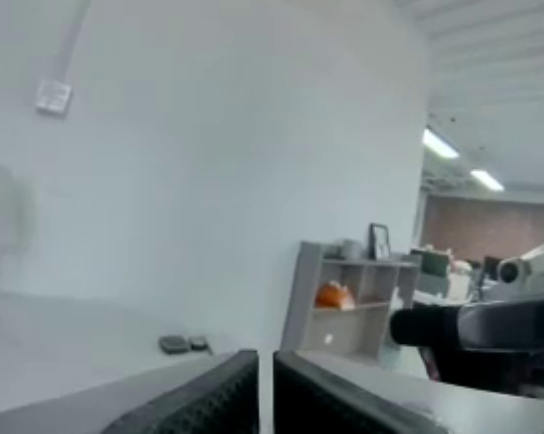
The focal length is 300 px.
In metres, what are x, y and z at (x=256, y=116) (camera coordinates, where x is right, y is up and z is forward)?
(-0.059, 0.386, 1.112)

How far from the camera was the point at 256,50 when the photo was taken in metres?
1.079

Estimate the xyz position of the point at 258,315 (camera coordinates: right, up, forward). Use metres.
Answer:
(-0.056, -0.410, 1.215)

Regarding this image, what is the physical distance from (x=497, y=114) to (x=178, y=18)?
3134 mm

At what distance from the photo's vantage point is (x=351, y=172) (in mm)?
1458

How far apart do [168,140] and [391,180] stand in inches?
49.85

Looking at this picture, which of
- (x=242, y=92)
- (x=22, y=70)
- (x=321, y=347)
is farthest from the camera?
(x=321, y=347)

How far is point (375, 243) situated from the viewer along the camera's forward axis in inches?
61.68

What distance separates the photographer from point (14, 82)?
0.640 m

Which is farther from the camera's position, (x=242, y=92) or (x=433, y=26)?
(x=433, y=26)

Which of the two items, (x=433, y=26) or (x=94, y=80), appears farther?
(x=433, y=26)

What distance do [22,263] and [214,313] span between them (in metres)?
0.670

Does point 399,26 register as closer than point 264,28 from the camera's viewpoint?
No

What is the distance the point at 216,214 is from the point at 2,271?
707mm

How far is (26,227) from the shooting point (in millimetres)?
710

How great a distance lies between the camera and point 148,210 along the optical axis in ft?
3.007

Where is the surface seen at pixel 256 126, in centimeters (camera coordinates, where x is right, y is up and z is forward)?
(-5.9, 34.7, 111.6)

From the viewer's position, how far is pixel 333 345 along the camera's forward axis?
152.5 centimetres

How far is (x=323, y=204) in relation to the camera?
136.6 centimetres

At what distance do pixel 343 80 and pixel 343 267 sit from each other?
918mm

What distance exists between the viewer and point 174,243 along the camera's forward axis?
0.980 m

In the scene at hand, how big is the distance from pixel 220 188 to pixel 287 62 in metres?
0.610

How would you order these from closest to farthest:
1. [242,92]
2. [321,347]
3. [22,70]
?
[22,70] → [242,92] → [321,347]
